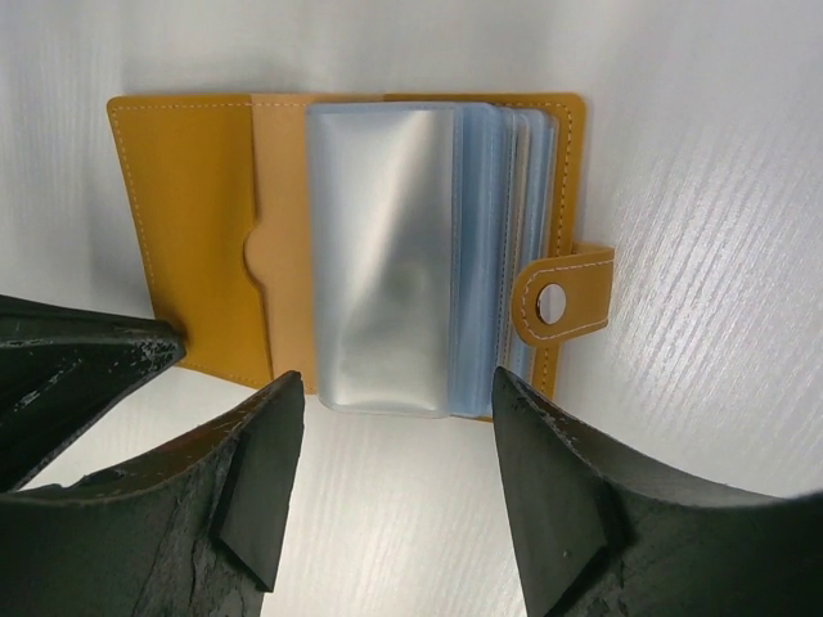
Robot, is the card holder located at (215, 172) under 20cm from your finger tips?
Yes
